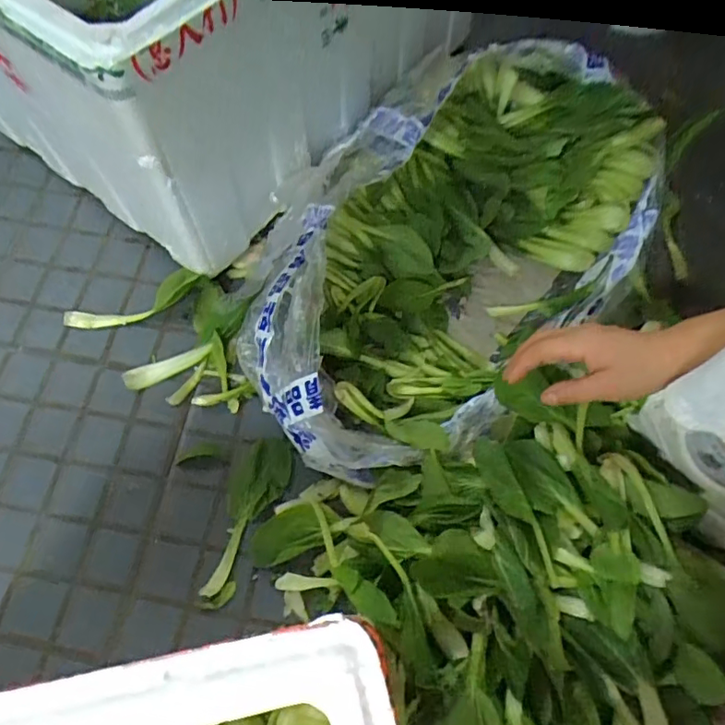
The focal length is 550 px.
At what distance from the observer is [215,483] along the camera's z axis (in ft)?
2.025

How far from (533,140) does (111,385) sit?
0.559 meters

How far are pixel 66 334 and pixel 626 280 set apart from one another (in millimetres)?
652

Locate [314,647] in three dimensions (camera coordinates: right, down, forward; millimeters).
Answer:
(-23, 138, 267)

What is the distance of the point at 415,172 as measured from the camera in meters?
0.643

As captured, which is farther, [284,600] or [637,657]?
[284,600]

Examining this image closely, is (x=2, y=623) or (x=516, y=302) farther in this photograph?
(x=516, y=302)

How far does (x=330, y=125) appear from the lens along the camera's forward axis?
0.637 m

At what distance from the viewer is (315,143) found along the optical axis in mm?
633

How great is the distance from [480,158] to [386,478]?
1.242 ft

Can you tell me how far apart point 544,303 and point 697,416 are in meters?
0.278

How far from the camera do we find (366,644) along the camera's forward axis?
0.263 metres

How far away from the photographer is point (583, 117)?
1.973ft

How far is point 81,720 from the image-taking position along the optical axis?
0.252 m

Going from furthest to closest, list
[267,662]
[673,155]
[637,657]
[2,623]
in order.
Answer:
[673,155]
[2,623]
[637,657]
[267,662]

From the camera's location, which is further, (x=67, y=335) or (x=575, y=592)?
(x=67, y=335)

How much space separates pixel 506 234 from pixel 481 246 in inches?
1.60

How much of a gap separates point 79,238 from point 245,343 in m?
0.312

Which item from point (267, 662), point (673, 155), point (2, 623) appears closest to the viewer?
point (267, 662)

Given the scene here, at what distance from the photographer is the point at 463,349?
65.2 centimetres

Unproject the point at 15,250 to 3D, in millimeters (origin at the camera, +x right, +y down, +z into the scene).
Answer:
(-448, -145, 713)

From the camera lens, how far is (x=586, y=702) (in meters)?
0.475

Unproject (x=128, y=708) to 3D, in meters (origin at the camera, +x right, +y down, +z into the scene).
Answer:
(-0.108, 0.160, 0.255)
